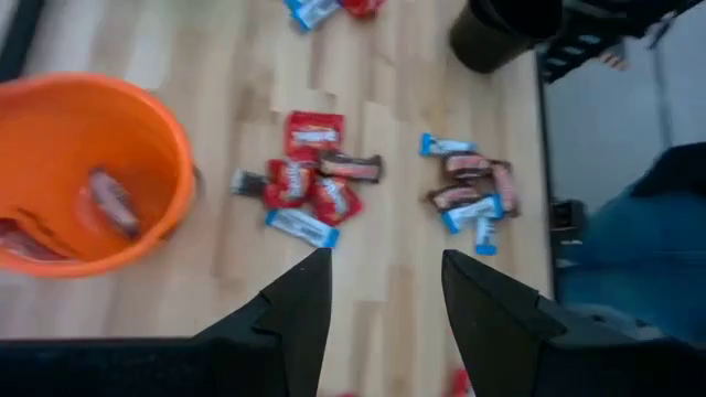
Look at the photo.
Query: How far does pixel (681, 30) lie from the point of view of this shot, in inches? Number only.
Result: 95.3
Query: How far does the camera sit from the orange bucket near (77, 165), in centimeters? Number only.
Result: 36.2
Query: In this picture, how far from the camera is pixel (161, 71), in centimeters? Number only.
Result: 44.8
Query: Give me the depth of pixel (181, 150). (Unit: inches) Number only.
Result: 12.0
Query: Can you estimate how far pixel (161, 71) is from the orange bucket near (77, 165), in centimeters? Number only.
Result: 15.9
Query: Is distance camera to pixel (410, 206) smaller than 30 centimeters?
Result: No
